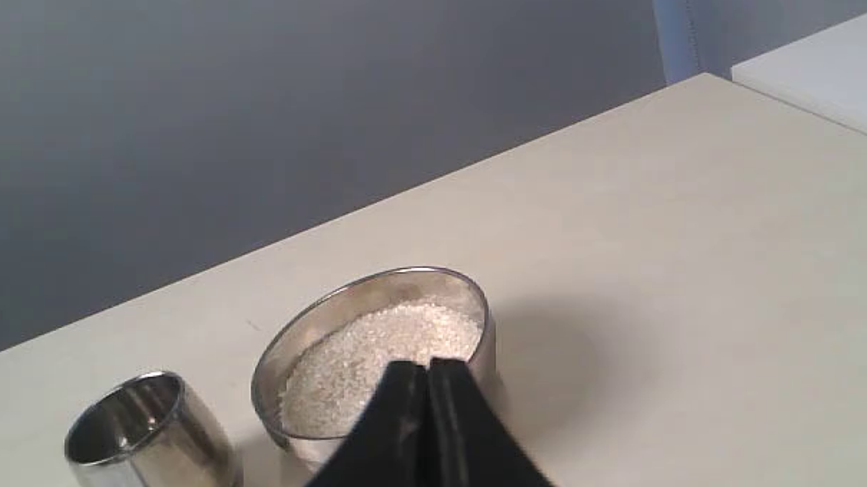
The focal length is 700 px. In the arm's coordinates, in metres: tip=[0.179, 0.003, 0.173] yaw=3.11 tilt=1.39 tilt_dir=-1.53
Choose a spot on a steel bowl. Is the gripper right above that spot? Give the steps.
Steel bowl: pixel (373, 363)
Where the gripper would land: below the image
Error right in the image ~ -0.098 m
Error up in the image ~ 0.225 m
Image right, in the arm's axes = (cos(yaw), sin(yaw)) = (cos(3.11), sin(3.11)) = (-1.000, 0.032)
Image up, in the arm's axes = (-sin(yaw), cos(yaw)) = (-0.032, -1.000)
Move = error right * image right + error up * image up = -0.098 * (-1.000, 0.032) + 0.225 * (-0.032, -1.000) = (0.091, -0.228) m
New position = tip + move = (0.179, 0.003) + (0.091, -0.228) = (0.270, -0.225) m
Distance to move = sqrt(0.091**2 + (-0.228)**2) = 0.245 m
Lined up (within 0.02 m)? 0.245 >= 0.02, so no
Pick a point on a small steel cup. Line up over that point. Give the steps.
Small steel cup: pixel (155, 454)
Where the gripper would land: below the image
Error right in the image ~ -0.199 m
Error up in the image ~ 0.161 m
Image right, in the arm's axes = (cos(yaw), sin(yaw)) = (cos(3.11), sin(3.11)) = (-1.000, 0.032)
Image up, in the arm's axes = (-sin(yaw), cos(yaw)) = (-0.032, -1.000)
Move = error right * image right + error up * image up = -0.199 * (-1.000, 0.032) + 0.161 * (-0.032, -1.000) = (0.194, -0.167) m
New position = tip + move = (0.179, 0.003) + (0.194, -0.167) = (0.373, -0.164) m
Distance to move = sqrt(0.194**2 + (-0.167)**2) = 0.256 m
Lined up to begin with (within 0.02 m)? 0.256 >= 0.02, so no
